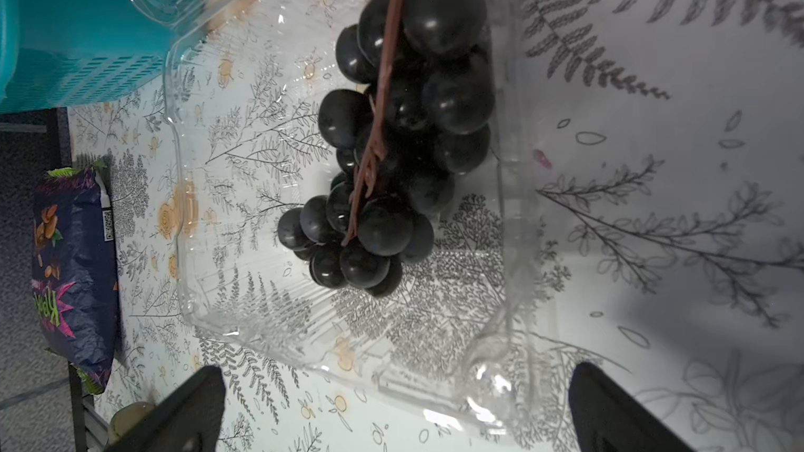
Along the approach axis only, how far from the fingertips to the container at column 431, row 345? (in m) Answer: The container at column 431, row 345: 0.047 meters.
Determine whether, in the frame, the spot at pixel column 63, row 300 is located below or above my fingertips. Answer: The spot at pixel column 63, row 300 appears above the fingertips in the frame.
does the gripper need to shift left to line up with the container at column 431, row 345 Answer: No.
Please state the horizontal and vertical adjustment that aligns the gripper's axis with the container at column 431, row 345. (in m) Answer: It's 0.016 meters to the right and 0.041 meters down in the gripper's frame.
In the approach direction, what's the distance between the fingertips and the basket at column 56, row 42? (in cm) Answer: 13.6 centimeters along the approach axis.
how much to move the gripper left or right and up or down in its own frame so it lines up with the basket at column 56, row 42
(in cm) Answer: The in-plane displacement from the gripper axis to the basket at column 56, row 42 amounts to 18.1 centimeters to the left and 6.6 centimeters up.
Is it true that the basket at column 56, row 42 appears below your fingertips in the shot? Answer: No.
